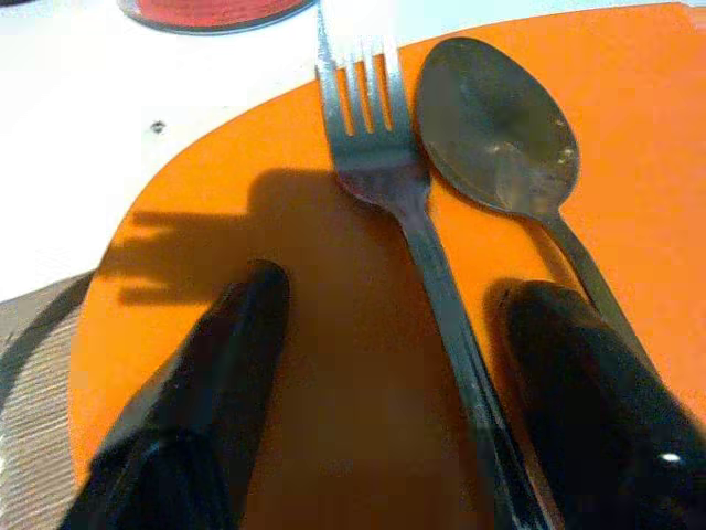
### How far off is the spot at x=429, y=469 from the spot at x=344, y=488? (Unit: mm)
17

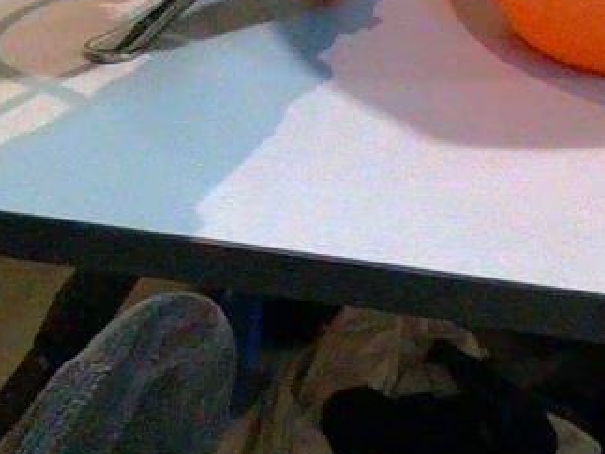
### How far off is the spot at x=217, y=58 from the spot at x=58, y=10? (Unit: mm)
82

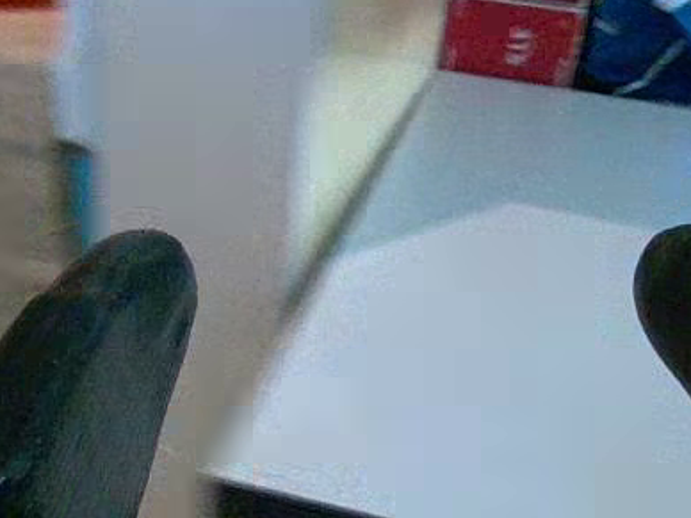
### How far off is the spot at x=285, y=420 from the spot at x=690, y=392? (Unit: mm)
157

